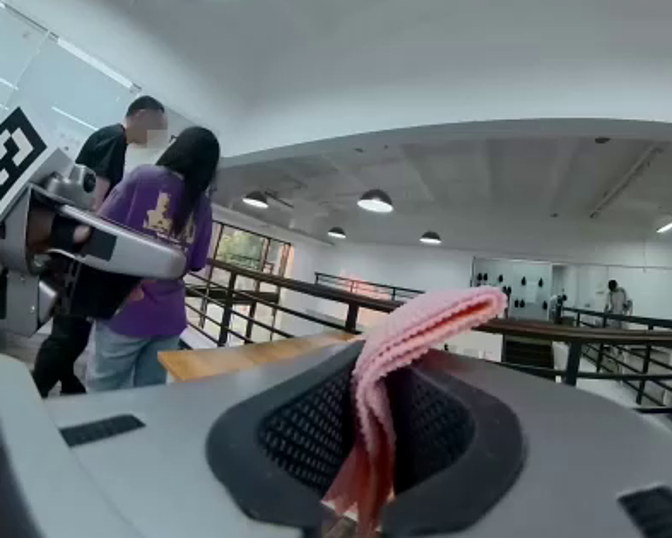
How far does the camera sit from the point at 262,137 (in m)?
2.40

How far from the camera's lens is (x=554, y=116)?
3.116 feet

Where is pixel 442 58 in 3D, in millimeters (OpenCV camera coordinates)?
(738, -1518, 1388)

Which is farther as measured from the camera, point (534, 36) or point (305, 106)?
point (305, 106)

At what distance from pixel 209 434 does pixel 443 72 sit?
2.06 m

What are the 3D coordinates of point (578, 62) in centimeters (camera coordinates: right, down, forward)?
(148.0, -122.8, 83.8)

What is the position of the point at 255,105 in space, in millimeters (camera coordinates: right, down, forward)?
(-1008, -1867, 2637)

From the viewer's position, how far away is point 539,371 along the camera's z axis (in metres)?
1.05

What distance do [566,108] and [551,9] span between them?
105.1 centimetres

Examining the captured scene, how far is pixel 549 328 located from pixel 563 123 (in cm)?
114.0

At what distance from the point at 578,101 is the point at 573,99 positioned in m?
0.03

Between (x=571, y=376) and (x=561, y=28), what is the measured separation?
7.350 ft

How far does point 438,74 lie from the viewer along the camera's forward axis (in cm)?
139.4

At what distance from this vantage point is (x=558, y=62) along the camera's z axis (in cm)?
91.8

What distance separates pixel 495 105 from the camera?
45.46 inches

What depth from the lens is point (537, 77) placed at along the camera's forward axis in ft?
3.29

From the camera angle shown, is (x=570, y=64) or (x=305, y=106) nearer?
(x=570, y=64)

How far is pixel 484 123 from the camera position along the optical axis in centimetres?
120.9

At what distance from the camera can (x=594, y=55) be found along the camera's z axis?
2.521ft

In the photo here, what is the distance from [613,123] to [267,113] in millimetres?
2967
